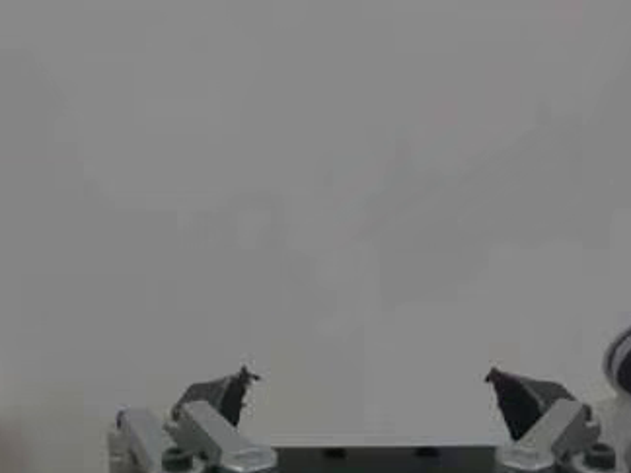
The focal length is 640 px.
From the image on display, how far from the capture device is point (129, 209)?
0.700 m

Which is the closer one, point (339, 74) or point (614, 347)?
point (614, 347)

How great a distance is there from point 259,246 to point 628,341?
37.7cm

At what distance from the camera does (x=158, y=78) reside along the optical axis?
685mm

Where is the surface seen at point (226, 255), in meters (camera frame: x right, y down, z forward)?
(-0.094, 0.021, 0.690)

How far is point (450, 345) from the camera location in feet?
2.210

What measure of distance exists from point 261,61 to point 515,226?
0.313 meters

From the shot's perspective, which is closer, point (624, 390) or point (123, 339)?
point (624, 390)

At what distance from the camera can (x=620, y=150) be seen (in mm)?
642

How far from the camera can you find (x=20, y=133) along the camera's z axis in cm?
71.4

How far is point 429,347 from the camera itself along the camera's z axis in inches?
26.61

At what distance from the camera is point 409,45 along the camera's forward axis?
0.649m

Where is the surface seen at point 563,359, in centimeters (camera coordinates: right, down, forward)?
(26.2, 12.9, 66.4)

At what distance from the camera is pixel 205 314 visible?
0.698 m

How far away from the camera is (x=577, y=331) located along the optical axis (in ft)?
2.166

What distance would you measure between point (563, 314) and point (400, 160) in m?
0.234

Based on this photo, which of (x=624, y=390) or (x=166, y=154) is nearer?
(x=624, y=390)

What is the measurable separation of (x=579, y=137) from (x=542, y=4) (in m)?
0.138

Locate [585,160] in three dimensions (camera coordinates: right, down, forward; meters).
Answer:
(0.276, -0.077, 0.644)

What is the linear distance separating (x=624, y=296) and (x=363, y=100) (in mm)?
339

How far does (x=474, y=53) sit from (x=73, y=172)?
1.462 ft
